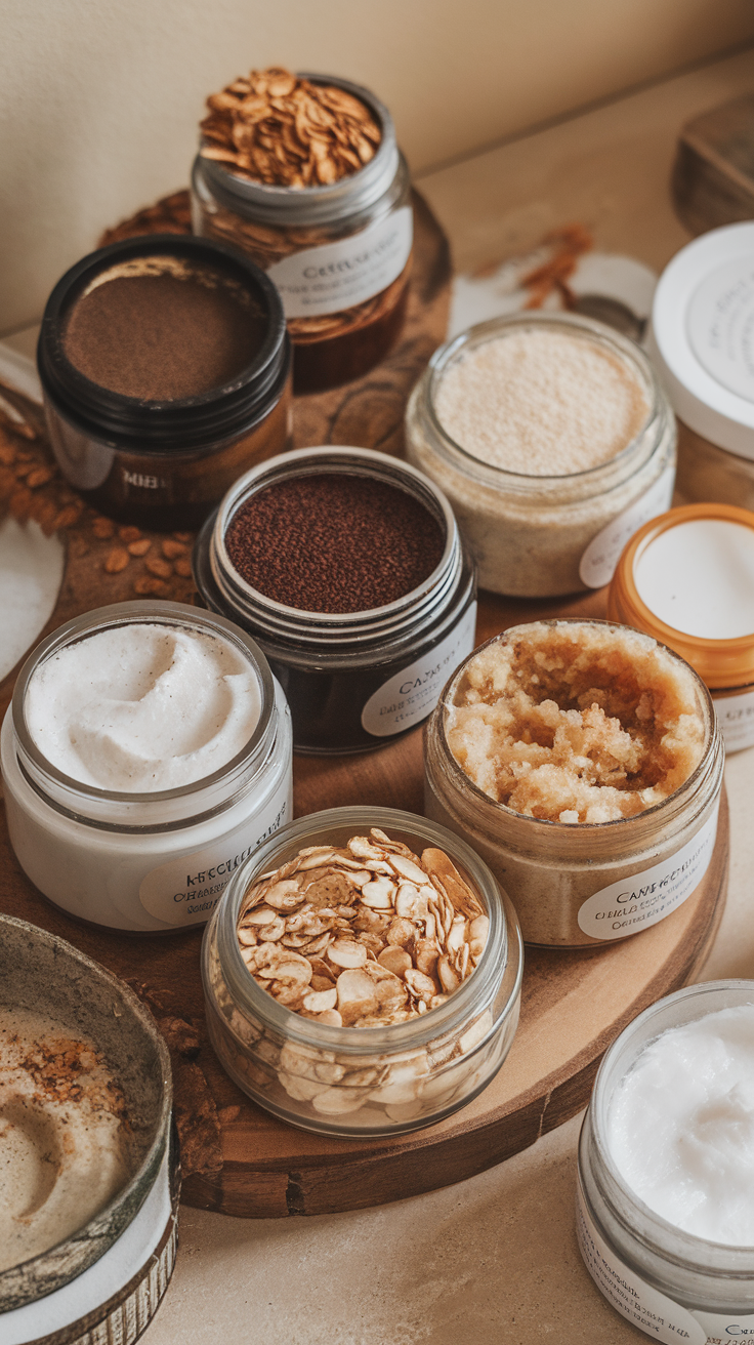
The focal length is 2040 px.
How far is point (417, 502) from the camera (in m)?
0.59
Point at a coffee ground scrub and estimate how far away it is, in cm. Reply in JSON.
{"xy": [344, 588], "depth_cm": 56.5}
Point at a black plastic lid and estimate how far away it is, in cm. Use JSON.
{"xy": [179, 412], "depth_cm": 57.4}
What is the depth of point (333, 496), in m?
0.59
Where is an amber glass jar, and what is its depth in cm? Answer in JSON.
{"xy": [323, 252], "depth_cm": 61.4}
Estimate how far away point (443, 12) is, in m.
0.71
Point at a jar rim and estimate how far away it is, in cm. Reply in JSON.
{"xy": [396, 1031], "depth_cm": 48.4}
